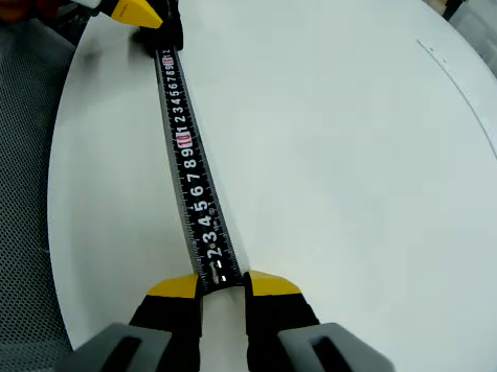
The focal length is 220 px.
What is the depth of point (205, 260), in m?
0.117
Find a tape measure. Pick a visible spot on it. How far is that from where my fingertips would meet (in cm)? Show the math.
Where the fingertips would meet: pixel (231, 270), depth ≈ 12.5 cm
Tape measure: pixel (206, 234), depth ≈ 12.4 cm
Forward = object depth - fingertip depth = 12.4 - 12.5 = -0.1 cm
Right of the fingertips ≈ -1.4 cm
Down from the fingertips ≈ -2.4 cm
Distance = √(forward² + right² + down²) = √((-0.1)² + (-1.4)² + (-2.4)²) = 2.8 cm
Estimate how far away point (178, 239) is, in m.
0.141
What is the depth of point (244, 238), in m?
0.139
